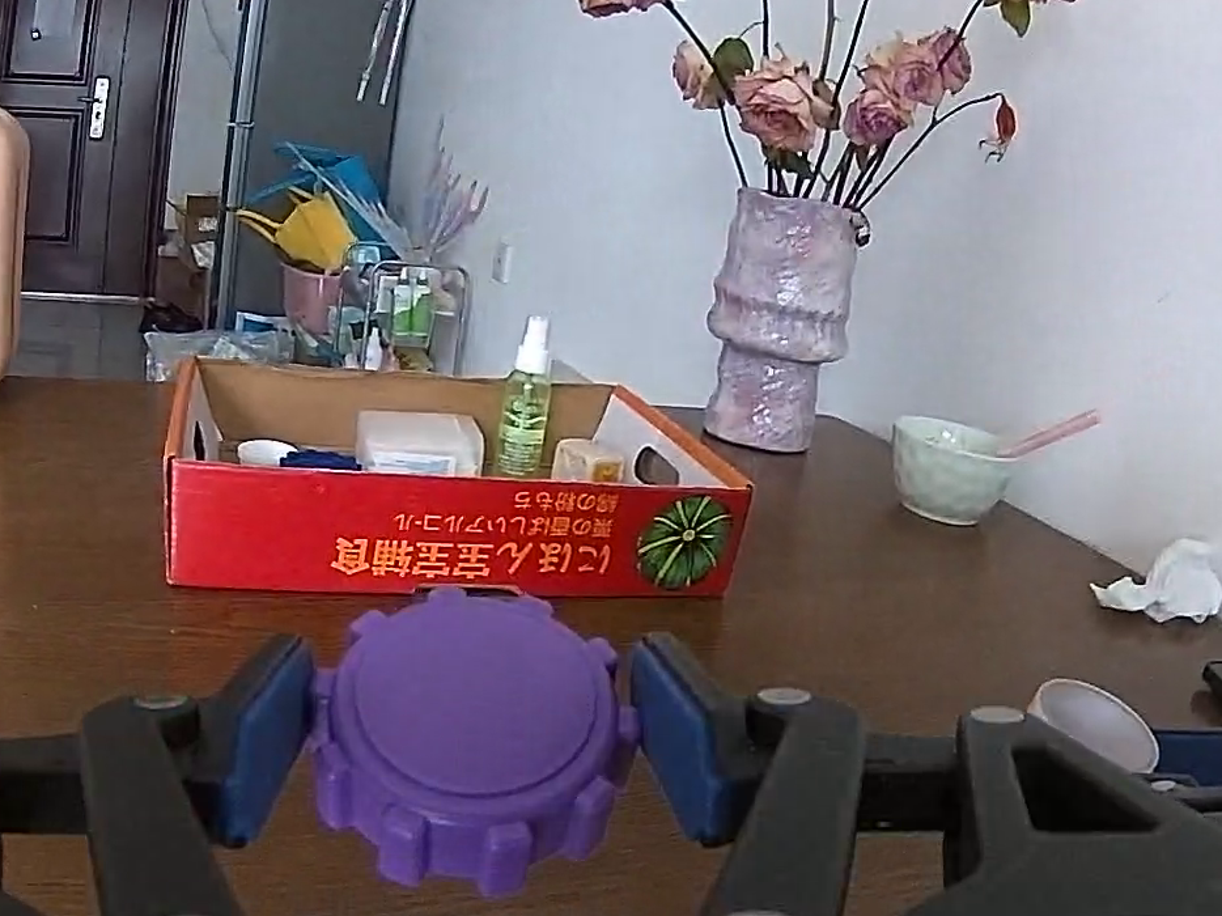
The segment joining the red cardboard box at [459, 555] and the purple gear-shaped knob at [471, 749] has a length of 0.394 meters.
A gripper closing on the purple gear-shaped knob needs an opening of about 0.044 meters.
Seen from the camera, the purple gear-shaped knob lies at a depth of 0.125 meters.
